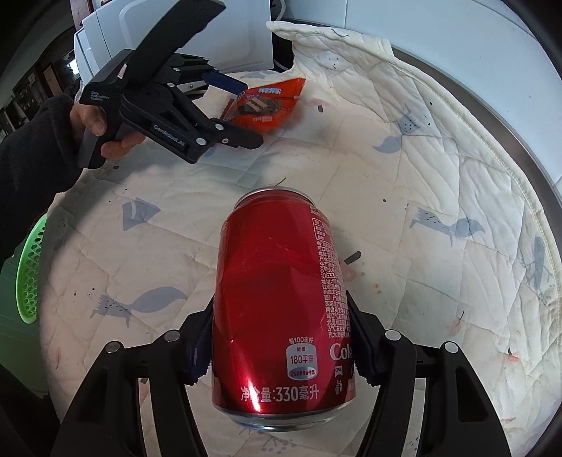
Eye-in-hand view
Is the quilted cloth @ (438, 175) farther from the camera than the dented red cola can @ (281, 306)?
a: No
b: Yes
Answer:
b: Yes
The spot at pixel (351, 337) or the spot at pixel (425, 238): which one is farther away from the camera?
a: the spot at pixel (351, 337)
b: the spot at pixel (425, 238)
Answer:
b: the spot at pixel (425, 238)
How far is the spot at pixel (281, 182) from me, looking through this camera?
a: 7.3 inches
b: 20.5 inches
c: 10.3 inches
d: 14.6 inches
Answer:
a: 7.3 inches
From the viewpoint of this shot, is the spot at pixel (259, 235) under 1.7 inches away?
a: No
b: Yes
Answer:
a: No
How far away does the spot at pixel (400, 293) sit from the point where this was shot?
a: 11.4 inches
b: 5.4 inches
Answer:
b: 5.4 inches
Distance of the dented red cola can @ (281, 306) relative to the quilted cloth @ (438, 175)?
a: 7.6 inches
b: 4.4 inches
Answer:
a: 7.6 inches
